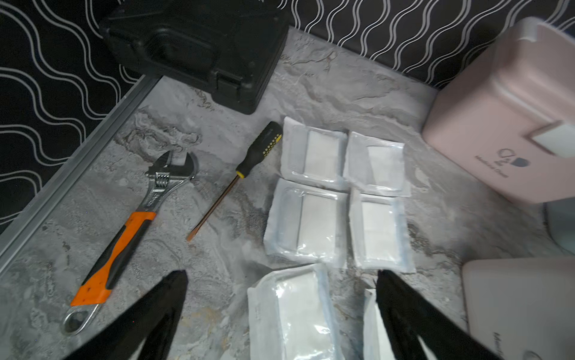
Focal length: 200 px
Input: Would the gripper still be short of the screwdriver after advancing 50 cm in the direction it points? (yes/no)
Output: no
Input: Test item: indicate whether the screwdriver is located left or right of the gripper.
Output: left
